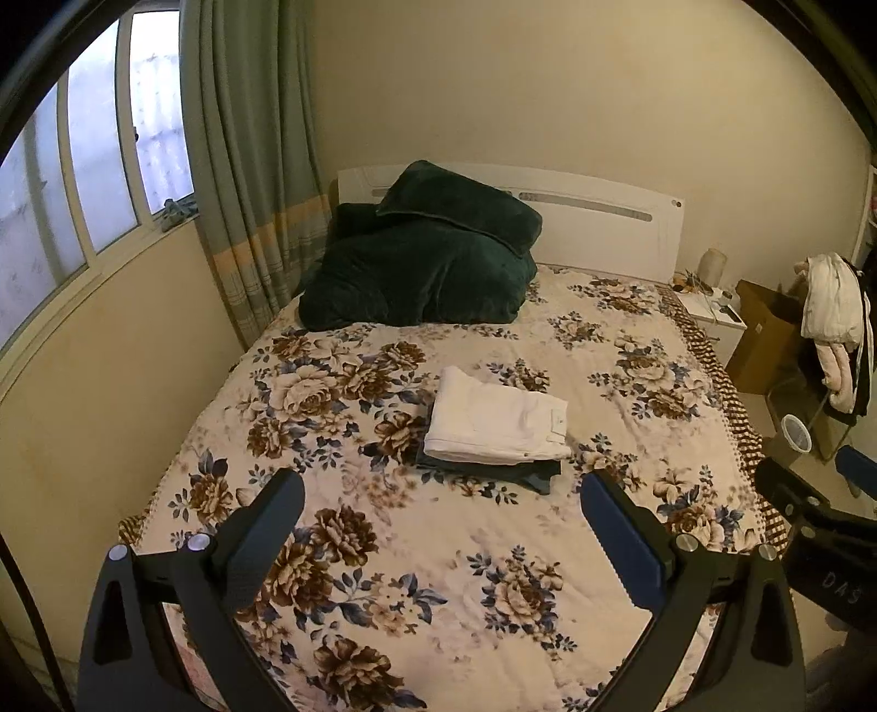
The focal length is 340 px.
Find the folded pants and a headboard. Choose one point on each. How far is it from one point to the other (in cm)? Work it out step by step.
Folded pants: at (496, 421), depth ~ 67.5 cm
Headboard: at (603, 218), depth ~ 132.9 cm
Gap in the image plane ~ 104.9 cm
Depth gap = 132.9 - 67.5 = 65.4 cm
Straight-line distance = sqrt(gap in the image plane**2 + depth gap**2) = sqrt(104.9**2 + 65.4**2) = 123.6 cm
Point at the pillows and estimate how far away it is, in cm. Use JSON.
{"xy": [462, 202], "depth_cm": 121.3}
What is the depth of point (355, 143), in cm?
133.9
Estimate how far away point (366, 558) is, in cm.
55.9
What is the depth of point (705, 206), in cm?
116.8
